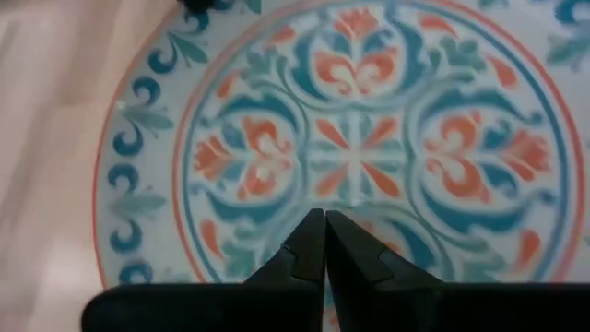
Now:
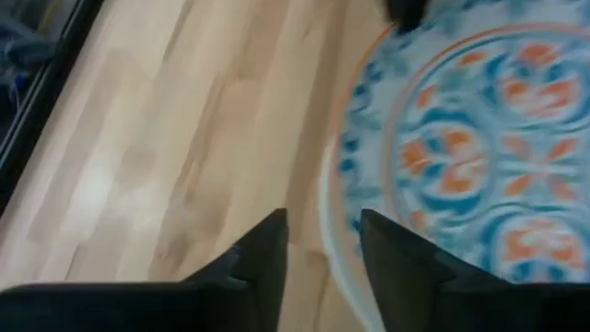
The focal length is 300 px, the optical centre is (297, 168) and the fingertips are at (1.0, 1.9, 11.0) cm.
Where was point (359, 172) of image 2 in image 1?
[138, 180]
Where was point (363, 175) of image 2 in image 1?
[143, 183]
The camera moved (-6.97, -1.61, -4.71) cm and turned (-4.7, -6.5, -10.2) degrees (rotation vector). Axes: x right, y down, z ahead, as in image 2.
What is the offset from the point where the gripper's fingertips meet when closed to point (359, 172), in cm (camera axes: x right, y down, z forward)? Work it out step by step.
Same point in image 1: (138, 180)
Lens distortion: small
With the camera's turn undone = (138, 180) rotated by (4.7, 6.5, 10.2) degrees = (181, 131)
Disparity in x = 181 - 359 = -178 px
Pixels from centre = 181 - 297 = -116 px
Depth = (focal length · move right - pixels from centre · move ahead) / disparity = (300 · (-6.97) - (-116) · (-4.71)) / (-178) = (-2091 - 546.36) / (-178) = -2637.36 / (-178) = 14.8 cm
Right of the camera = (x - centre x) · depth / focal length = (359 - 297) · 14.8 / 300 = 3.1 cm
Down from the camera = (y - centre y) · depth / focal length = (172 - 168) · 14.8 / 300 = 0.2 cm
Offset = (right, down, depth) - fingertips = (3.1, 0.2, 14.8) - (1.0, 1.9, 11.0) = (2.1, -1.7, 3.8) cm
If I closed now, would that point be between the fingertips? no
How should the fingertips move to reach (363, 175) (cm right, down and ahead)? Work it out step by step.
Same point in image 1: (143, 183)
Lens distortion: small
With the camera's turn undone = (143, 183) rotated by (4.7, 6.5, 10.2) degrees = (185, 135)
Disparity in x = 185 - 363 = -178 px
Pixels from centre = 185 - 297 = -112 px
Depth = (focal length · move right - pixels from centre · move ahead) / disparity = (300 · (-6.97) - (-112) · (-4.71)) / (-178) = (-2091 - 527.52) / (-178) = -2618.52 / (-178) = 14.7 cm
Right of the camera = (x - centre x) · depth / focal length = (363 - 297) · 14.7 / 300 = 3.2 cm
Down from the camera = (y - centre y) · depth / focal length = (175 - 168) · 14.7 / 300 = 0.3 cm
Offset = (right, down, depth) - fingertips = (3.2, 0.3, 14.7) - (1.0, 1.9, 11.0) = (2.2, -1.6, 3.7) cm
If I closed now, would that point be between the fingertips? no
